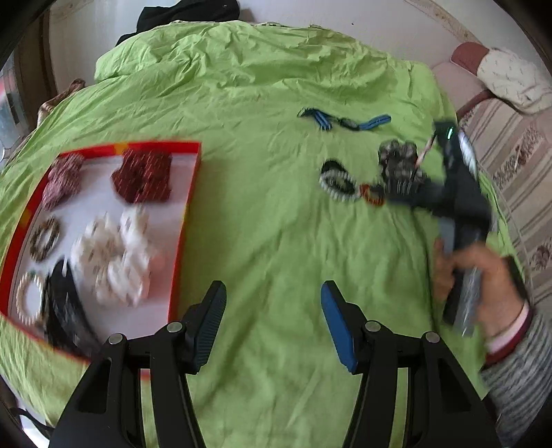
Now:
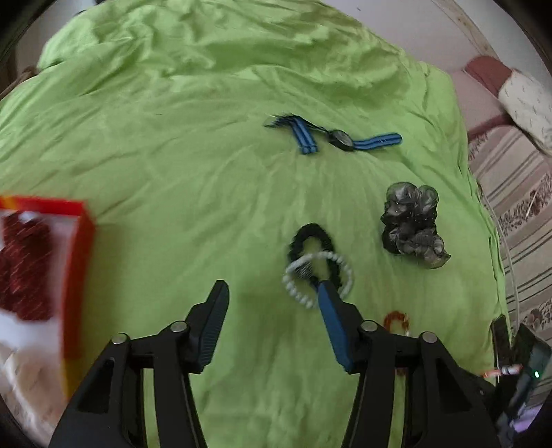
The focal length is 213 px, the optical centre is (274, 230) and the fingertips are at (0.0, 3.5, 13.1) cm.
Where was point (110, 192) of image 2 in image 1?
[209, 144]
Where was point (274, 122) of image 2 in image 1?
[302, 113]
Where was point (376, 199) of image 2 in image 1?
[375, 155]
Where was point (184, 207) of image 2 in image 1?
[261, 149]
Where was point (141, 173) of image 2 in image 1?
[227, 136]
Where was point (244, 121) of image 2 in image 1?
[283, 113]
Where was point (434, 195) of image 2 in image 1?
[414, 147]
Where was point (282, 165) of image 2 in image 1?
[311, 134]
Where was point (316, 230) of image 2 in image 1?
[336, 164]
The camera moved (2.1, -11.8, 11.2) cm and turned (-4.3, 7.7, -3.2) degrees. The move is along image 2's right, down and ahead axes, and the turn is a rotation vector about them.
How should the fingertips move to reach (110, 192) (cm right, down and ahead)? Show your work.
In image 1: (209, 144)
Lens distortion: too large to triangulate
Depth by eye: about 14.3 cm
Right of the camera: about -14.4 cm
Down from the camera: about -3.3 cm
Offset = (right, down, depth) - fingertips = (-14.4, -3.3, 14.3) - (0.0, 3.5, 13.1) = (-14.4, -6.8, 1.2) cm
Between the fingers? no
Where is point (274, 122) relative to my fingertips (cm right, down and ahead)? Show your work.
In image 1: (302, 113)
Lens distortion: too large to triangulate
Depth by eye: about 23.9 cm
Right of the camera: about 0.0 cm
Down from the camera: about -13.3 cm
Offset = (right, down, depth) - fingertips = (0.0, -13.3, 23.9) - (0.0, 3.5, 13.1) = (0.0, -16.8, 10.8) cm
Between the fingers? no
